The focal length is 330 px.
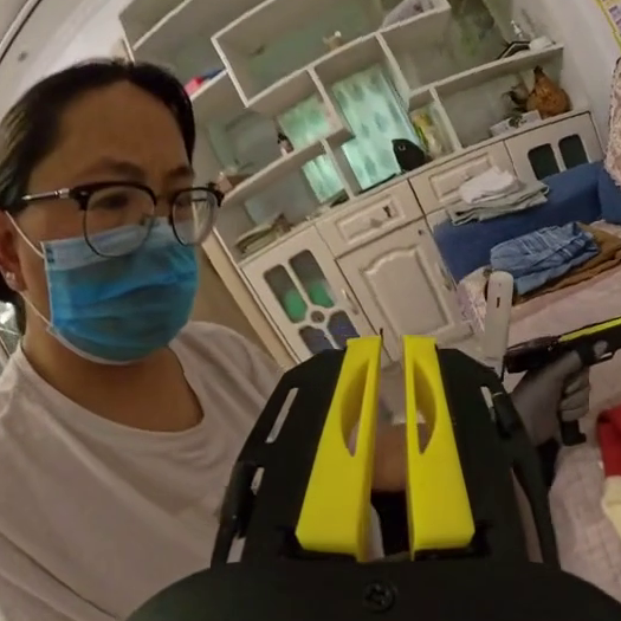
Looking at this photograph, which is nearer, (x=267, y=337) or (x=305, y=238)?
(x=305, y=238)

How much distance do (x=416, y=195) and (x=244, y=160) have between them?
1.48m

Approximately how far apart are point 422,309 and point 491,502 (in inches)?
76.78

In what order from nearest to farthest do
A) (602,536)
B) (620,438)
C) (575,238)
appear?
1. (602,536)
2. (620,438)
3. (575,238)

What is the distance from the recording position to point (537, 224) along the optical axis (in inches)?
43.43

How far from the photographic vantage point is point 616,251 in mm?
700

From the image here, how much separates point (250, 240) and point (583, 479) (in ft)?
6.91

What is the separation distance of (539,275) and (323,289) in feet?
4.42

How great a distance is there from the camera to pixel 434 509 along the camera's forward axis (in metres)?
0.06

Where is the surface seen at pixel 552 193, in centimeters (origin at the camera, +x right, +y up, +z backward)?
(97.6, 52.7, -108.9)

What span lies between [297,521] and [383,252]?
1842 millimetres

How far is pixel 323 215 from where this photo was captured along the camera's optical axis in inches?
72.36

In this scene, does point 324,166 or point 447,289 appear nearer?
point 447,289

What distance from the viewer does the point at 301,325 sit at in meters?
2.18

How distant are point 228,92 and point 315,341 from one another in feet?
5.84

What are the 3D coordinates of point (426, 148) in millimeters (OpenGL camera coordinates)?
(624, 963, -1735)

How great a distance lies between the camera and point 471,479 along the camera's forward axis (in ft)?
0.20

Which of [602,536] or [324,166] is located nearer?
[602,536]

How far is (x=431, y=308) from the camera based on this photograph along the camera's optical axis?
188.3 centimetres

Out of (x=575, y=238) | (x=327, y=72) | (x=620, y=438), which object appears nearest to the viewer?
(x=620, y=438)

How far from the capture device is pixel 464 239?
125.3 cm

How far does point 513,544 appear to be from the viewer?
0.04 metres

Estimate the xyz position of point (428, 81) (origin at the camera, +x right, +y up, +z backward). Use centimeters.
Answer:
(72.2, 165.3, -194.8)
